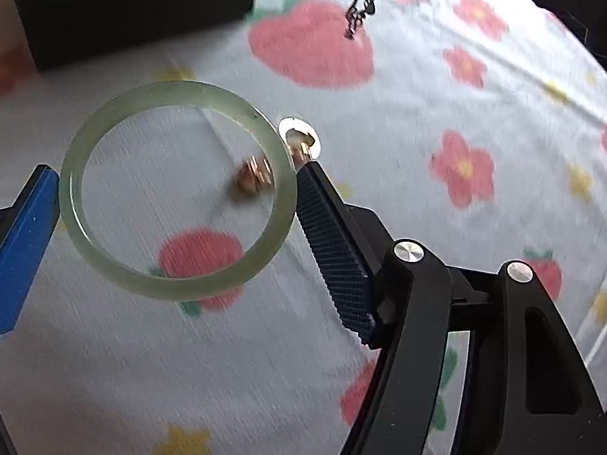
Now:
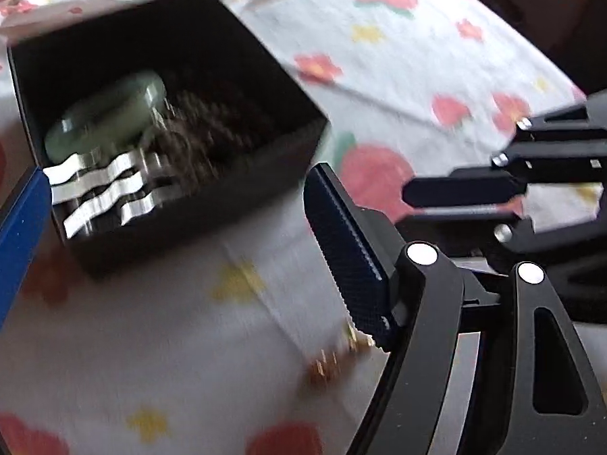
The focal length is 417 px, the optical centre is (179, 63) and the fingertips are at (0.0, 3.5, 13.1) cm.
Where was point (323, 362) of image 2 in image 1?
[253, 164]
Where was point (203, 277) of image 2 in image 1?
[142, 77]
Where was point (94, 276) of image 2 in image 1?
[41, 69]
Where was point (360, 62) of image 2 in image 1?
out of view
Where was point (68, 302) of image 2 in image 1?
[13, 92]
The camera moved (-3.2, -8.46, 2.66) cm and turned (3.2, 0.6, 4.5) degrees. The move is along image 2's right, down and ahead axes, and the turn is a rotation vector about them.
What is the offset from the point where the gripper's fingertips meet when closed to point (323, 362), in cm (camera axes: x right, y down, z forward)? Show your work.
Match in image 1: (253, 164)
Lens distortion: too large to triangulate
Depth: about 14.8 cm
Right of the camera: about 6.7 cm
Down from the camera: about 13.9 cm
From the fingertips = (right, down, depth) - fingertips = (6.7, 13.9, 14.8) - (0.0, 3.5, 13.1) = (6.7, 10.4, 1.7) cm
Is that point where the fingertips would close? no
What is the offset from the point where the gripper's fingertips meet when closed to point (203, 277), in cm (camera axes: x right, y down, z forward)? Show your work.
Match in image 1: (142, 77)
Lens distortion: too large to triangulate
Depth: about 18.4 cm
Right of the camera: about 1.2 cm
Down from the camera: about 10.4 cm
From the fingertips = (right, down, depth) - fingertips = (1.2, 10.4, 18.4) - (0.0, 3.5, 13.1) = (1.2, 6.9, 5.3) cm
Is that point where the fingertips would close? no
